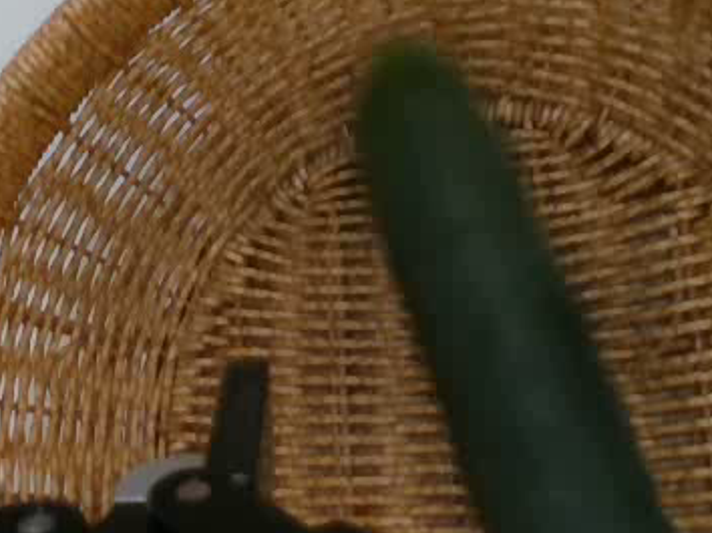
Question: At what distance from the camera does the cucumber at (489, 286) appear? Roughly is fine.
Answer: ~280 millimeters

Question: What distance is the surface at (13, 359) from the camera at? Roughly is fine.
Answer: ~327 millimeters

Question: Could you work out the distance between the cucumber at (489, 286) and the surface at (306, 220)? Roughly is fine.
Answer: ~78 millimeters

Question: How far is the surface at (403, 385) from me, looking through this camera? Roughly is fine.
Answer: ~322 millimeters

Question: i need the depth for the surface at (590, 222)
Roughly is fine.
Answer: ~310 millimeters

